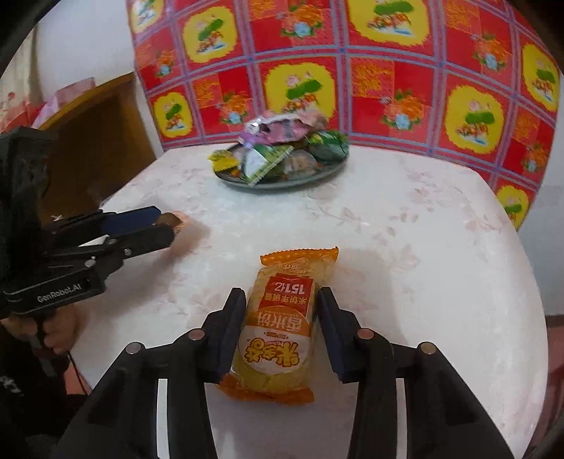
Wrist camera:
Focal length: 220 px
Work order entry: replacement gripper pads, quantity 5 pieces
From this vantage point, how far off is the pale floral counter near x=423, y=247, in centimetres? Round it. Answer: Close to 15 cm.
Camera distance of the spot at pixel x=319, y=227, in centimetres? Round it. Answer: The spot at pixel x=319, y=227 sits about 19 cm away.
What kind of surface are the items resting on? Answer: They are on a pale tabletop with a faint pattern.
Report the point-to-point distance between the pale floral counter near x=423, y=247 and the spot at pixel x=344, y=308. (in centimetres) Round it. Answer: I get 9 cm.
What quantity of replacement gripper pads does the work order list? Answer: 5 pieces
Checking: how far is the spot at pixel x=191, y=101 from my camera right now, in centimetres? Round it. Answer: The camera is 35 cm from the spot at pixel x=191, y=101.
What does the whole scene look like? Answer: A wrapped item with orange ends and a red label is on a pale table, with black gripper fingers on either side of it. Farther back is a dark dish piled with colourful items, in front of a red patterned backing with yellow patches. Another black device reaches in from the left, with a hand near it.
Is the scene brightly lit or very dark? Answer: The scene is brightly lit, with the tabletop clearly visible.
